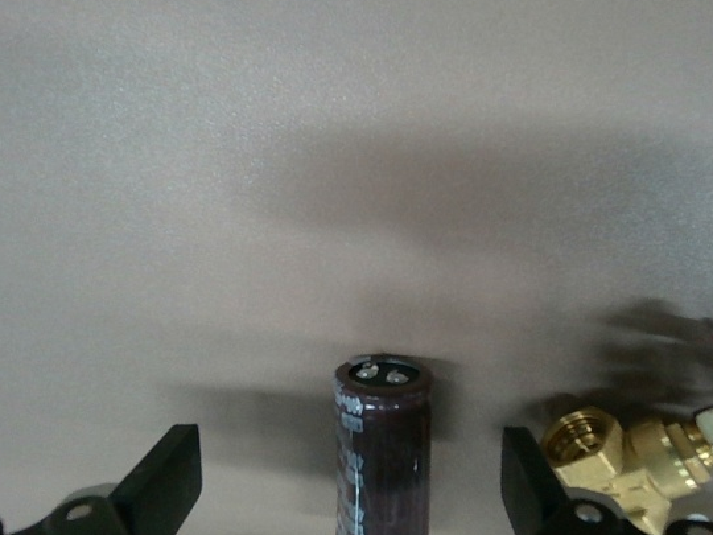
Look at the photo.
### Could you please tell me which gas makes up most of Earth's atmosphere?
Nitrogen

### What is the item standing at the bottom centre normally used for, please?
It is normally used to store and release electrical charge in a circuit.

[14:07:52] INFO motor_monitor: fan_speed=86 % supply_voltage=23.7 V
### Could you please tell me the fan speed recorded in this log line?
86 %

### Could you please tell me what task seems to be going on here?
Picking up a small part

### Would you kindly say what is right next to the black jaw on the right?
A brass threaded fitting

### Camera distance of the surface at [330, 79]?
Roughly 6.0 in.

